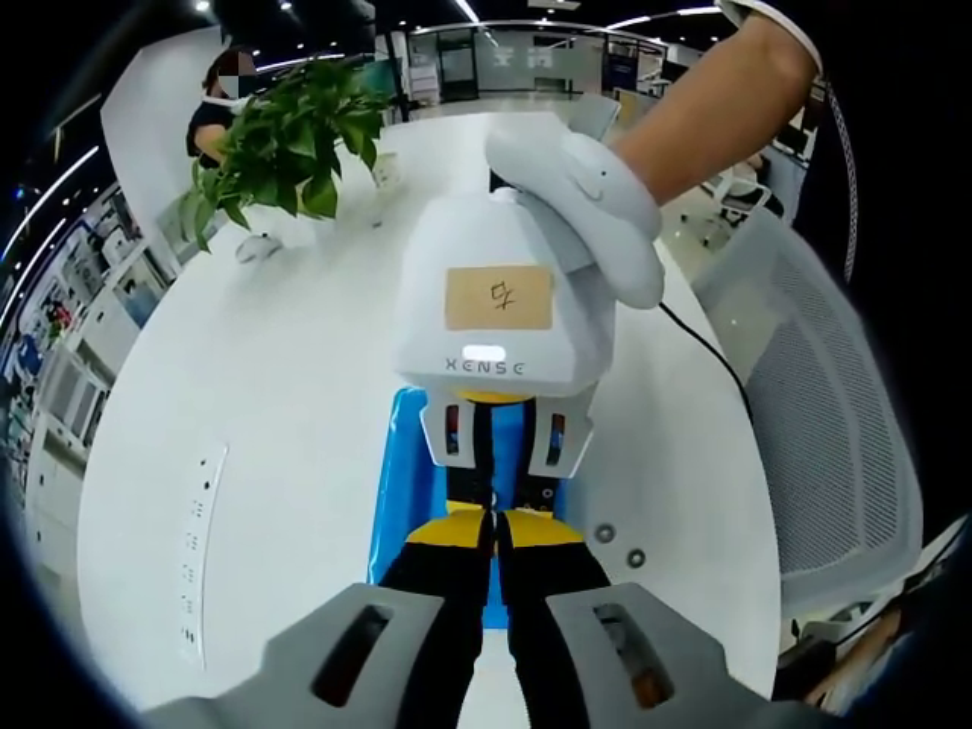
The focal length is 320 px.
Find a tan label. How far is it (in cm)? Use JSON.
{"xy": [497, 296], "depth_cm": 7.6}
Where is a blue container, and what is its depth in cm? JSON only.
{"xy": [413, 482], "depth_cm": 23.9}
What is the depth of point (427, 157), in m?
0.75
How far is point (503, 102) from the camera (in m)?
3.98
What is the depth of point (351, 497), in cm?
24.0
